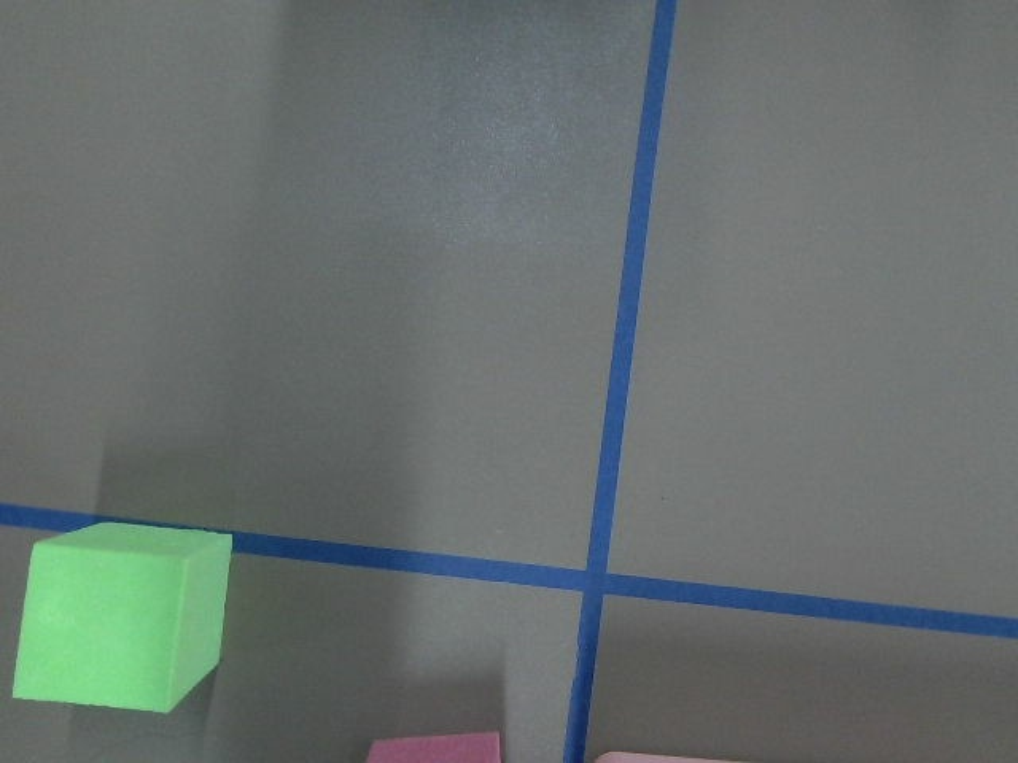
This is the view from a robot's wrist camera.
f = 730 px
The width across the block at <124, 600> works out to 8.2 centimetres.
The block at <124, 600> lies at roughly 28.5 centimetres from the camera.
